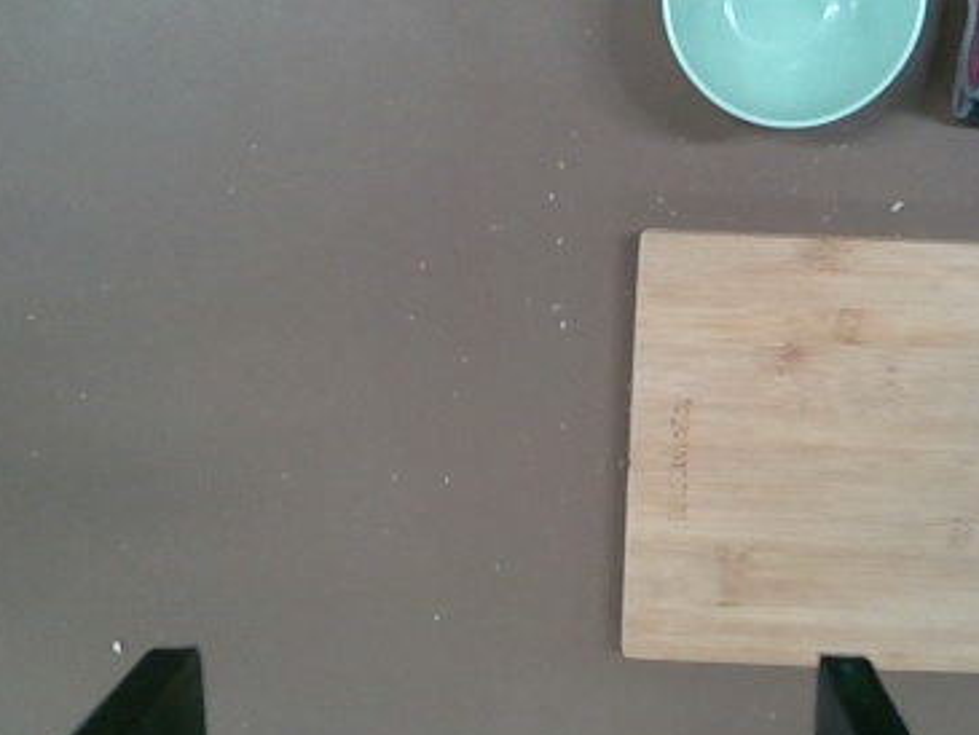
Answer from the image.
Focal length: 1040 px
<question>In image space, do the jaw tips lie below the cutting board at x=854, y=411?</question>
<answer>Yes</answer>
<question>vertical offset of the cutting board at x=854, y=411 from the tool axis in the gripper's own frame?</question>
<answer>Down 1.6 in</answer>
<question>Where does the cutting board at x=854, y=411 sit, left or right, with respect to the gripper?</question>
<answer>Right</answer>
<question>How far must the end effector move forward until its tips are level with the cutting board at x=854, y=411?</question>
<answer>14.7 in</answer>
